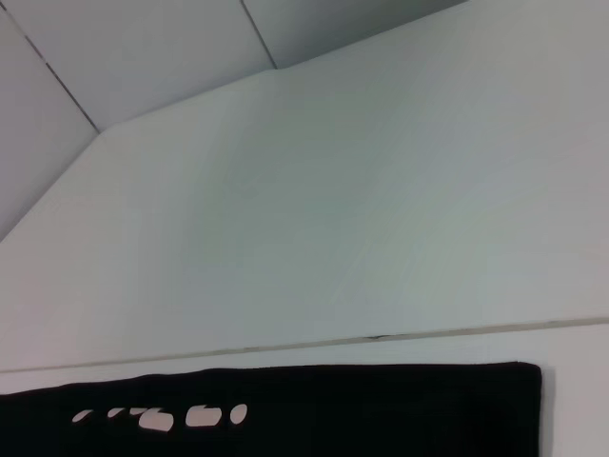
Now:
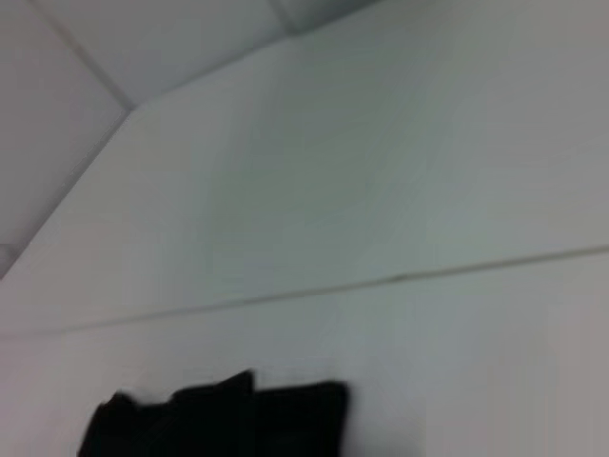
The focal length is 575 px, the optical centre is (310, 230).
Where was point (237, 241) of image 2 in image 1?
[203, 280]
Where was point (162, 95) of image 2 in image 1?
[132, 120]
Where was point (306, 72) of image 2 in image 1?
[285, 108]
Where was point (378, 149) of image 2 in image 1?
[358, 192]
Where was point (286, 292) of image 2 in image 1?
[254, 341]
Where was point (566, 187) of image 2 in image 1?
[558, 247]
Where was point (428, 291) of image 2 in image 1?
[410, 351]
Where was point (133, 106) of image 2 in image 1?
[101, 128]
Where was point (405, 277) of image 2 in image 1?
[385, 333]
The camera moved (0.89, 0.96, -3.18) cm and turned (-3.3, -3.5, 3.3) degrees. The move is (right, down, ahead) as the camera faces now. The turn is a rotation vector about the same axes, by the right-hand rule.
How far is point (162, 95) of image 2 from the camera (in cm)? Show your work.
In image 1: (132, 120)
Lens distortion: small
Without the rotation = (132, 120) rotated by (3.3, 3.5, -3.3) degrees = (161, 97)
Shift in y = 97 − 95 = 2 px, too small to triangulate
Depth by eye ≈ 112.7 cm
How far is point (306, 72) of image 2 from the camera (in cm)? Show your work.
In image 1: (285, 108)
Lens distortion: small
Without the rotation = (285, 108) rotated by (3.3, 3.5, -3.3) degrees = (312, 74)
Shift in x = 312 − 306 = 6 px, too small to triangulate
Depth by eye ≈ 83.2 cm
